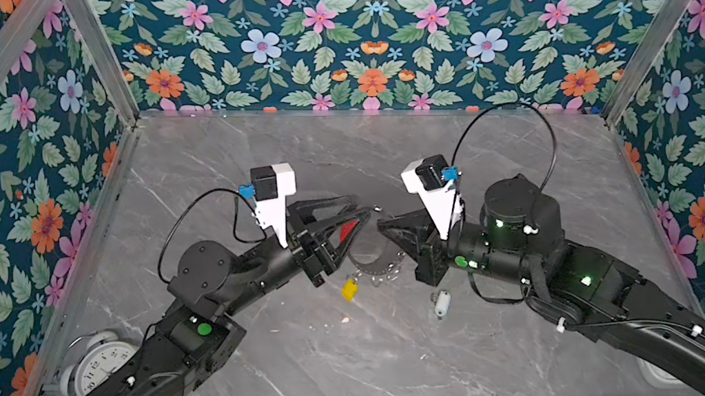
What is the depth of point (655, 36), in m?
1.067
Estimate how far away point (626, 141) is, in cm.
123.4
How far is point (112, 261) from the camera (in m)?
0.984
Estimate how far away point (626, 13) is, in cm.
105.7
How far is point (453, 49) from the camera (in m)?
1.131
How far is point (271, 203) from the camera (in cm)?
56.8
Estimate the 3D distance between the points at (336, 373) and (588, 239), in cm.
56.8
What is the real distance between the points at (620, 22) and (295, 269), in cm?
90.6
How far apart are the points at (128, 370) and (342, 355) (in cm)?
43.5
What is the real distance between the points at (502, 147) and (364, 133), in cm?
32.2
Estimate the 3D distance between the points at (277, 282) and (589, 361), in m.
0.597
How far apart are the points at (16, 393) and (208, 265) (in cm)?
60.8
